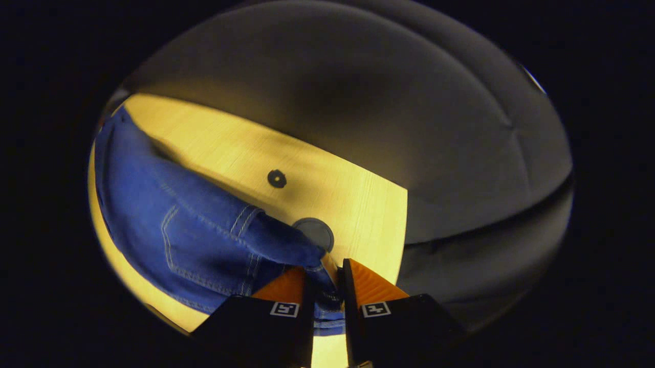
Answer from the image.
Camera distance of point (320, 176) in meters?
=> 0.265 metres.
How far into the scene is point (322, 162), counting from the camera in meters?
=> 0.277 metres.
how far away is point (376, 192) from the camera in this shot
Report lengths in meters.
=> 0.288 metres.
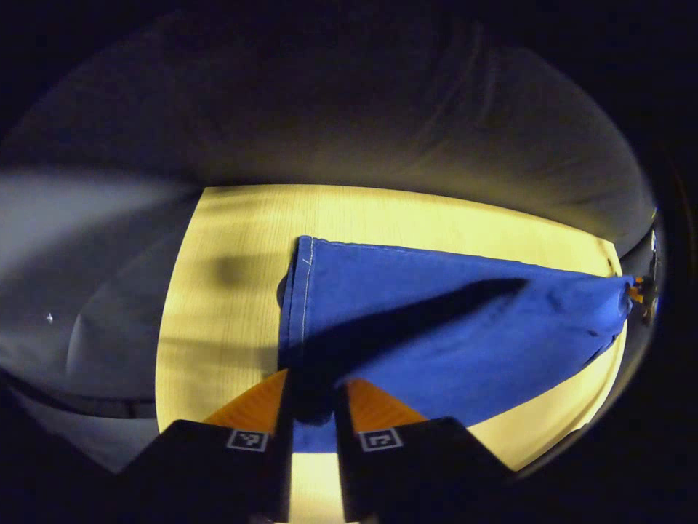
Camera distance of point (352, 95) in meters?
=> 0.116 metres.
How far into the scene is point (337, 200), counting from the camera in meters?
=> 0.215 metres.
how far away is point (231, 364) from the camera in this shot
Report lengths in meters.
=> 0.135 metres.
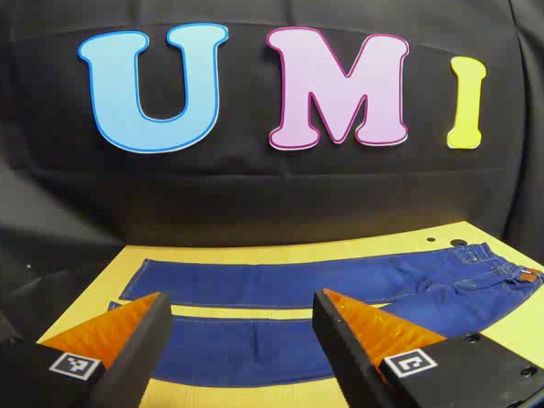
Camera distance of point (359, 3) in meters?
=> 0.485 metres.
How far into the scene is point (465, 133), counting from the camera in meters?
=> 0.674 metres.
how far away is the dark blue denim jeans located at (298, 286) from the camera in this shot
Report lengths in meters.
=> 0.628 metres.
